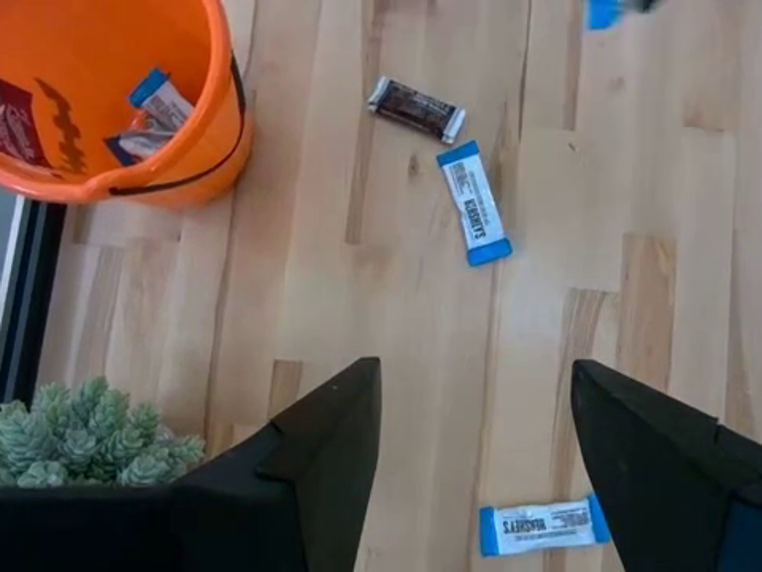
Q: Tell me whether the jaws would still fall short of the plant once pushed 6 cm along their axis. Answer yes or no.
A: yes
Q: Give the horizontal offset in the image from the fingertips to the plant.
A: Just about 20.8 cm to the left.
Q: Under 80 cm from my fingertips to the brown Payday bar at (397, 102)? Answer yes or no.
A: yes
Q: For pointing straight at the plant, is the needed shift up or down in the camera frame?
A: Looks like down.
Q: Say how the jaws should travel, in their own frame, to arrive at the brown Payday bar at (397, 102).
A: Move 3.9 cm to the left, 5.7 cm up and 34.7 cm forward.
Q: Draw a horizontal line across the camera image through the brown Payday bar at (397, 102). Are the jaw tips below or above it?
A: In the camera image, the jaw tips are below the brown Payday bar at (397, 102).
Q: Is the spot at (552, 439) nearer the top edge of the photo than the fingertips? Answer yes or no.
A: No.
